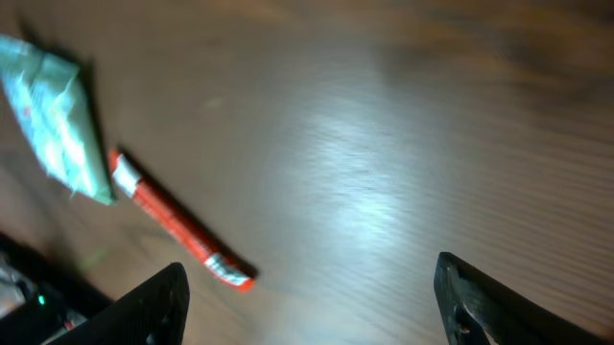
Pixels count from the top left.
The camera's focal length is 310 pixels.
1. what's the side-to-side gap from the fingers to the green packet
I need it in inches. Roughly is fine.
left: 7 inches
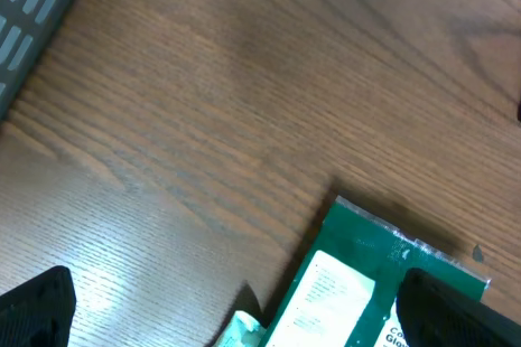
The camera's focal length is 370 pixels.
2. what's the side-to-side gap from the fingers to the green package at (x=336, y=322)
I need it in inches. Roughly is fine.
right: 3 inches
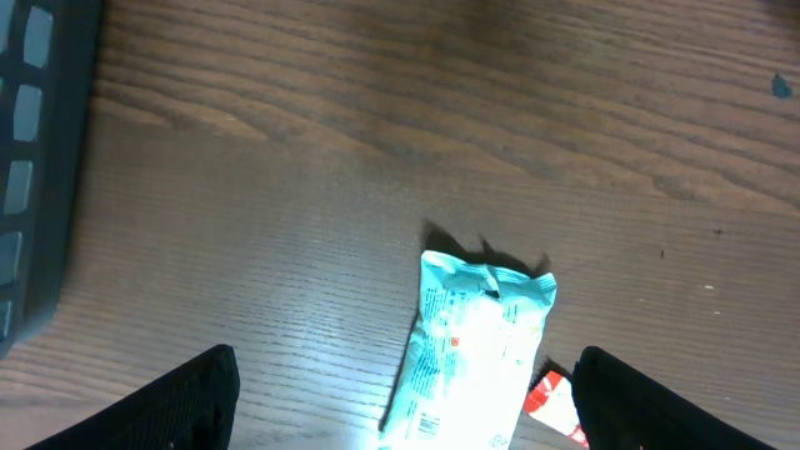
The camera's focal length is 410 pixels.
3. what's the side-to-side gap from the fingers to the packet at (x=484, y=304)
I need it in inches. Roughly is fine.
right: 2 inches
